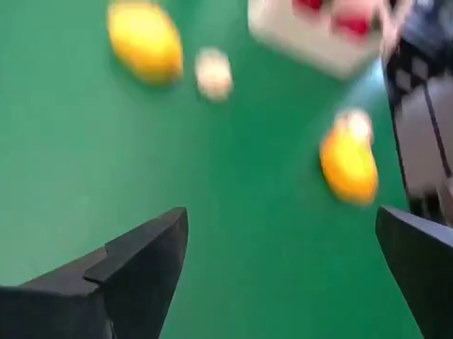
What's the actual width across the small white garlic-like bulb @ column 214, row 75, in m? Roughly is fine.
0.04 m.
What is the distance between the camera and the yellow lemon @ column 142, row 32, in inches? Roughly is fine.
10 in.
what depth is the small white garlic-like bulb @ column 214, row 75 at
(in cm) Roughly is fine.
31 cm.
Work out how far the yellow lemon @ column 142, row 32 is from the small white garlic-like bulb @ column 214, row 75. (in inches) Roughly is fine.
3 in.
